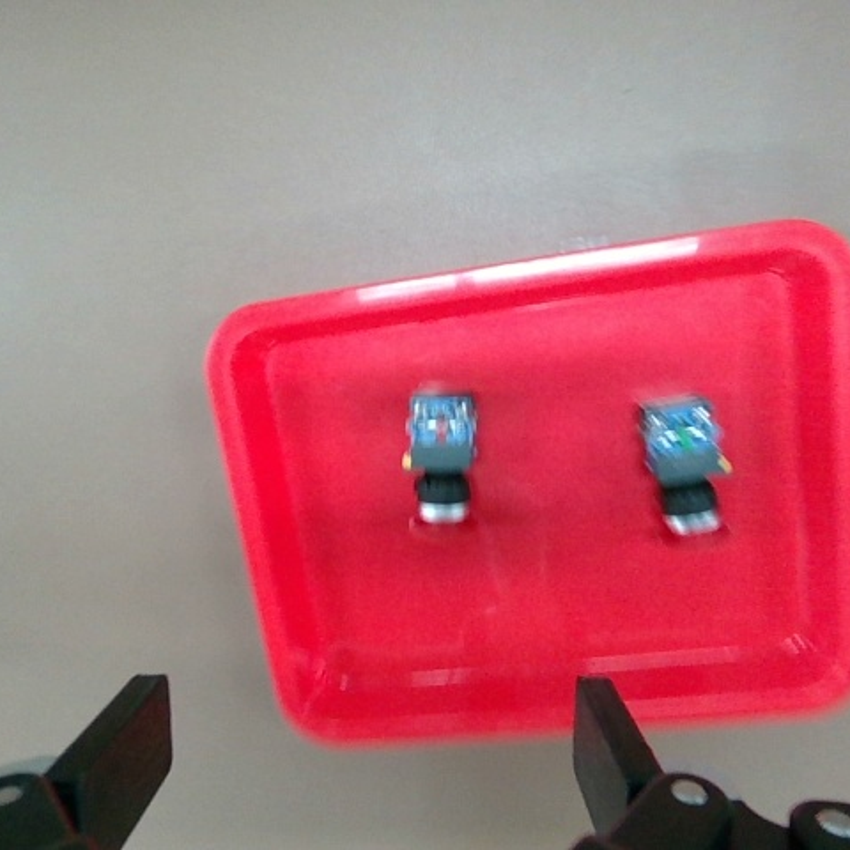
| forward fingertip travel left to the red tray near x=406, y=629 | 24.5 cm. |
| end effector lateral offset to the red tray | 0.3 cm right. |
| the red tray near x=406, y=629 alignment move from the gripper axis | 0.3 cm right / 7.9 cm down. |
